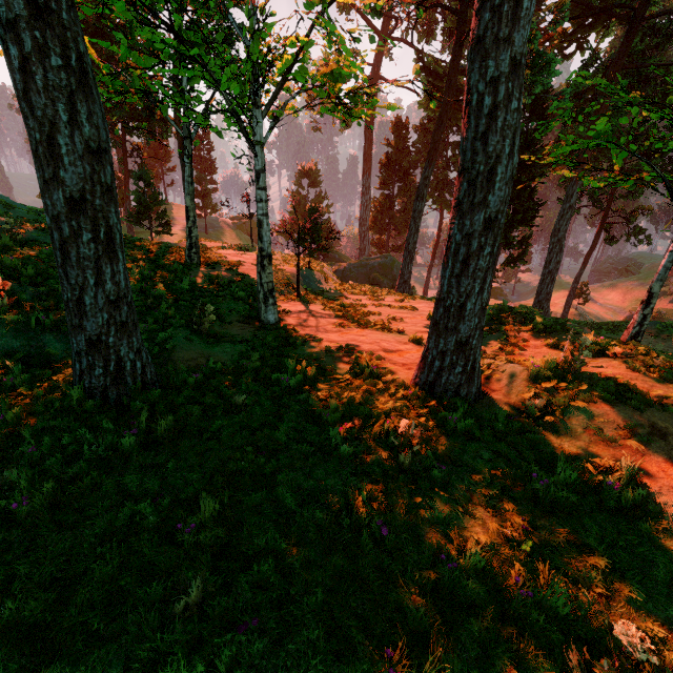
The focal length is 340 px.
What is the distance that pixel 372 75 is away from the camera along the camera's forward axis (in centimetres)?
3744

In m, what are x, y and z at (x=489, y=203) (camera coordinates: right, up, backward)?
(2.45, 2.13, -5.38)

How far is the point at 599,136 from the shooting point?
7.35 meters

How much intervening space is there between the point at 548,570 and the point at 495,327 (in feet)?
28.7

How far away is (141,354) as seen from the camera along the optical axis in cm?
612

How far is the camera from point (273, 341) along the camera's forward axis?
8938 millimetres

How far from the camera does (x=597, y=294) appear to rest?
61250 mm

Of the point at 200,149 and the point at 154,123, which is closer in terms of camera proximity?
the point at 154,123

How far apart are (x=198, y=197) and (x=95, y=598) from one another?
186 feet

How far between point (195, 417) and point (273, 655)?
3659mm

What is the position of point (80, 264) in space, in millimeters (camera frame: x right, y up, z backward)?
(-3831, 1078, -5035)

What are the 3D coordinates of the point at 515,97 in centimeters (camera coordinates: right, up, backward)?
(265, 353, -496)

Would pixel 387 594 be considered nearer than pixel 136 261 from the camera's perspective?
Yes

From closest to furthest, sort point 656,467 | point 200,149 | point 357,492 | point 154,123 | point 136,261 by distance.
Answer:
point 357,492, point 656,467, point 136,261, point 154,123, point 200,149

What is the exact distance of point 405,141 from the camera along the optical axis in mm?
44031

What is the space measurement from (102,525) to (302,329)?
285 inches

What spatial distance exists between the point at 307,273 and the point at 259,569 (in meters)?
16.9

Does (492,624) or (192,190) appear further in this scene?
(192,190)

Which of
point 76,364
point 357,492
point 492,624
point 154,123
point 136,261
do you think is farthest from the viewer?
point 154,123

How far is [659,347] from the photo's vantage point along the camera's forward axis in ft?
31.6

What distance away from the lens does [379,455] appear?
5047 millimetres

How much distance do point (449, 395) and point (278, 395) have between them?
3.32 meters

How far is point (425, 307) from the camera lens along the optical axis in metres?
16.1
